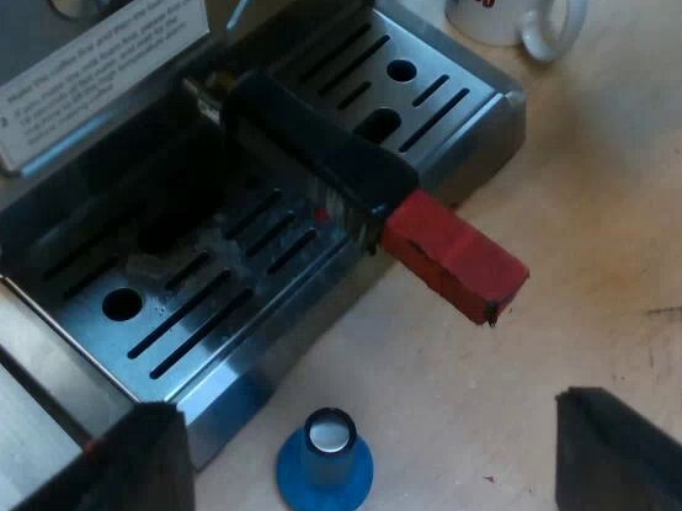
Q: what is distance of the surface at (154,329) to the camera
Give it in centimetres. Just the number.
A: 37.1
Q: Is the camera more than 90 centimetres away from the surface at (57,342)? Yes or no?
A: no
Q: How far away from the viewer does the surface at (436,89) sit, in centimetres? Just the number.
A: 46.2
Q: Determine whether the surface at (509,189) is positioned at a distance of less than 20 centimetres from the camera. Yes or no?
A: no
